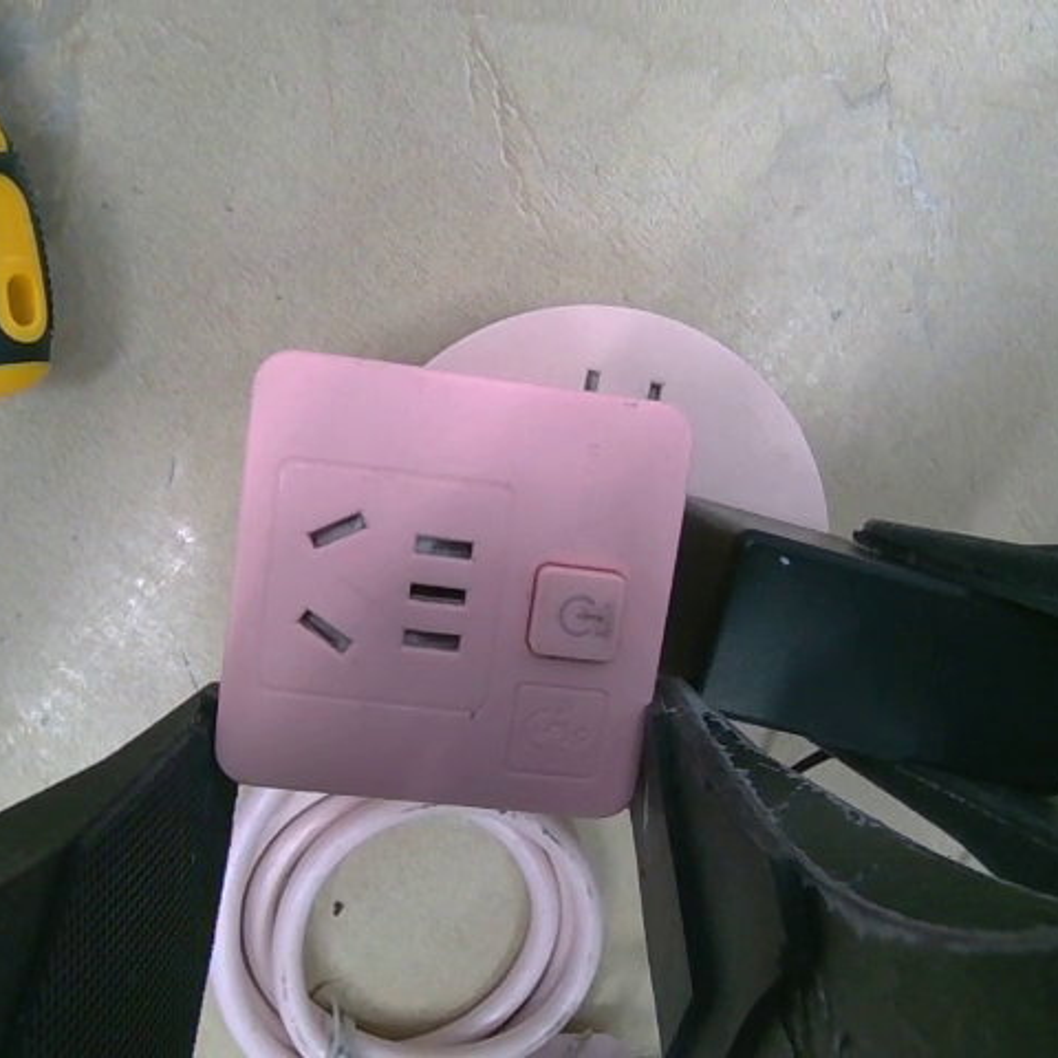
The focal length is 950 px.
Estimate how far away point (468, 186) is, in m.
0.200
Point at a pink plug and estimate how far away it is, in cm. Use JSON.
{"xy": [459, 523], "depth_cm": 12.5}
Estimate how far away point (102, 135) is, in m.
0.185
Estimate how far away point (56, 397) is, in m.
0.194
